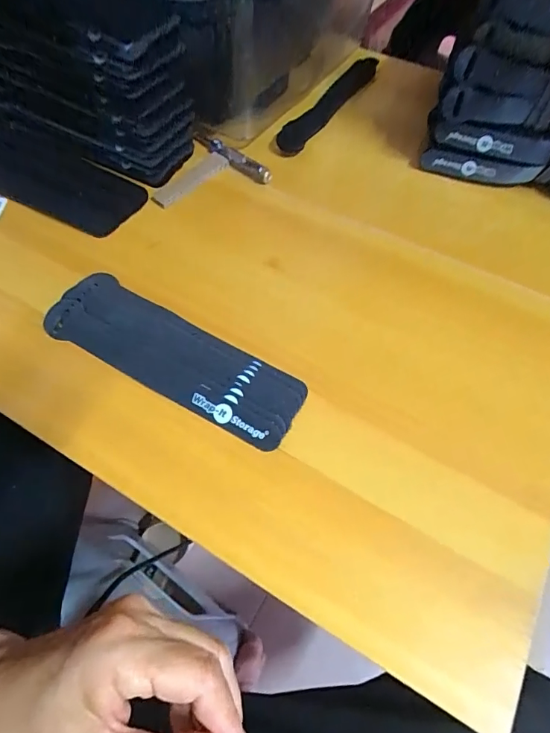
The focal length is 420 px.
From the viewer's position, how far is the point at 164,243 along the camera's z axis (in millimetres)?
368

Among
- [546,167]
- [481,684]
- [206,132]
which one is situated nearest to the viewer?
[481,684]

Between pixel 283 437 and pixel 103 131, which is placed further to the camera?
pixel 103 131

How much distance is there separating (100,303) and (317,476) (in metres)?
0.212

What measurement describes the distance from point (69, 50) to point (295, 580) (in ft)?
1.449

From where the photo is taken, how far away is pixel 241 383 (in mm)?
292

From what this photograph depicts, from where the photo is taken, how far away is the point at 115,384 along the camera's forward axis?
11.84 inches

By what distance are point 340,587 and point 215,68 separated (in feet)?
1.398

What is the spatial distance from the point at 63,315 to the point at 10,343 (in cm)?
4.5

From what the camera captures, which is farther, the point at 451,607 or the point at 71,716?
the point at 451,607

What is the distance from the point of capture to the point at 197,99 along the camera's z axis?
441 mm

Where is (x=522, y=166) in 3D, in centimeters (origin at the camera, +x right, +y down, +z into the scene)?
(23.3, -18.9, 39.7)

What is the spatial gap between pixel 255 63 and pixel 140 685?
1.549 ft

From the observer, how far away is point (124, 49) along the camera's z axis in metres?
0.332

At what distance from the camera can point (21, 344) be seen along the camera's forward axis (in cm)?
32.0

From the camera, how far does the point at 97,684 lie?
17.1 centimetres

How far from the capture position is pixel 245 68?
39.5cm

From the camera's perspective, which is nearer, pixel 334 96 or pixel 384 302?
pixel 384 302

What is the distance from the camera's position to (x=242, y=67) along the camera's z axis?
1.297ft

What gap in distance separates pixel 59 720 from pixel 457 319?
35.2 cm

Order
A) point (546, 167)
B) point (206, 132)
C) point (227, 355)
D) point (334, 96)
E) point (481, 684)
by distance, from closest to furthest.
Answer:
point (481, 684) → point (227, 355) → point (546, 167) → point (206, 132) → point (334, 96)

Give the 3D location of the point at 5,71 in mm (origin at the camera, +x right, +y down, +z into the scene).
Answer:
(-252, -275, 393)

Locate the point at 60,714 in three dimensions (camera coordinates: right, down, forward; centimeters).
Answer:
(-8.6, 14.0, 17.0)
